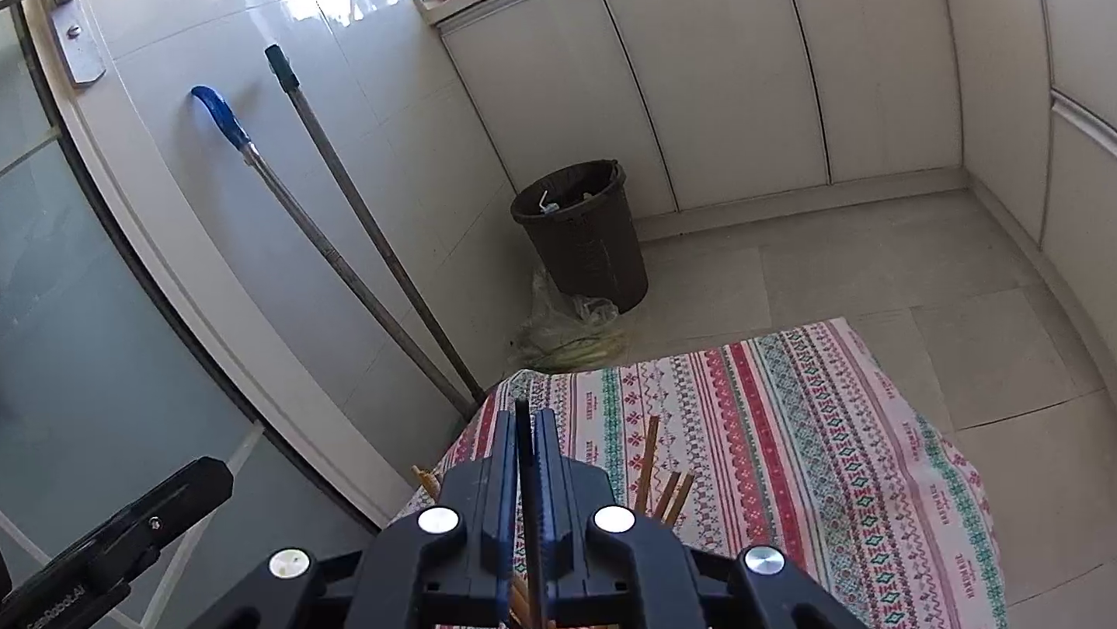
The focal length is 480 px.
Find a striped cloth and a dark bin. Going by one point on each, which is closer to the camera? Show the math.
Striped cloth: pixel (807, 453), depth ~ 35.9 cm
Dark bin: pixel (587, 246), depth ~ 97.4 cm
Compare the depths: 35.9 < 97.4
Answer: striped cloth
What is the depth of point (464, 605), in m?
0.065
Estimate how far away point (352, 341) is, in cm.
69.6
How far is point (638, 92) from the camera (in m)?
0.992
